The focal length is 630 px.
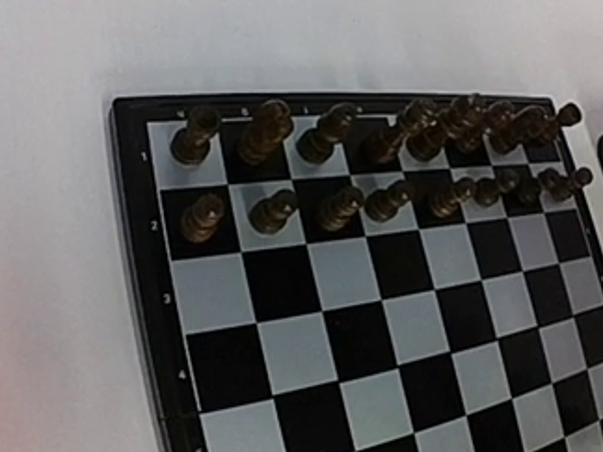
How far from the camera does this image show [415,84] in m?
0.37

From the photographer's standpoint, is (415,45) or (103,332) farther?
(415,45)

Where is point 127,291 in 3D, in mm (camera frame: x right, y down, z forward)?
(-75, 28, 265)

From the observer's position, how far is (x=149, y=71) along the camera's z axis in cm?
30.1

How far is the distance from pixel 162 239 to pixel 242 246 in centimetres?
3.6

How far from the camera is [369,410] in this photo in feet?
0.90

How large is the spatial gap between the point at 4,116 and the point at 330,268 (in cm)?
16.6

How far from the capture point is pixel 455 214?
32.8cm

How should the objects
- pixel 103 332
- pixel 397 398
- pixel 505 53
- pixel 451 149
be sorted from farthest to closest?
pixel 505 53, pixel 451 149, pixel 397 398, pixel 103 332

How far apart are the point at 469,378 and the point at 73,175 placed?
212 millimetres

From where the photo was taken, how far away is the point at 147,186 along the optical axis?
0.881ft

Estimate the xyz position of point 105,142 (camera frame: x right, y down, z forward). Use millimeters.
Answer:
(-91, -38, 282)

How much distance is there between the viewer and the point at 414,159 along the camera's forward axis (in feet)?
1.08

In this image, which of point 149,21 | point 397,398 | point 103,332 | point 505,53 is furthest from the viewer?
point 505,53

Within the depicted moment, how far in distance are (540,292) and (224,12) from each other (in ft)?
0.77

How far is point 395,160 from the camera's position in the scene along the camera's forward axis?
1.063 feet

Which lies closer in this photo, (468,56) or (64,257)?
(64,257)

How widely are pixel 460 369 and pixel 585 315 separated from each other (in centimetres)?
10.2

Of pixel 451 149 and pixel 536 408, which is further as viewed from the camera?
pixel 451 149

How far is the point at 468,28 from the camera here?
40.5 cm

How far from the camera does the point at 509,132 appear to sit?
34.4 centimetres

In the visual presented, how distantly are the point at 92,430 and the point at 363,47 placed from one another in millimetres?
255

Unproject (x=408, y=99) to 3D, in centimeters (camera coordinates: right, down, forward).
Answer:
(5.9, -7.0, 34.3)
